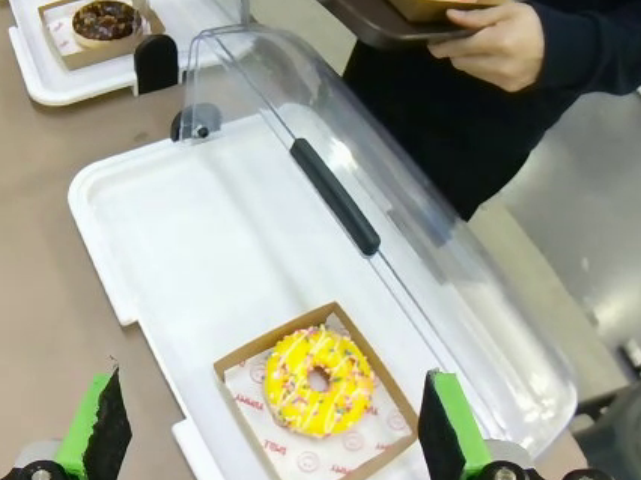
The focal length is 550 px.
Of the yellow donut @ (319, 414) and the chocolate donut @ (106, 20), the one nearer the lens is the yellow donut.
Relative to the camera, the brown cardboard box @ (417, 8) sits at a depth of 40.3 cm.
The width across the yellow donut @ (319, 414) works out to 9.3 cm.
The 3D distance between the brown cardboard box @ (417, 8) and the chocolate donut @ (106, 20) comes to 44.1 cm.
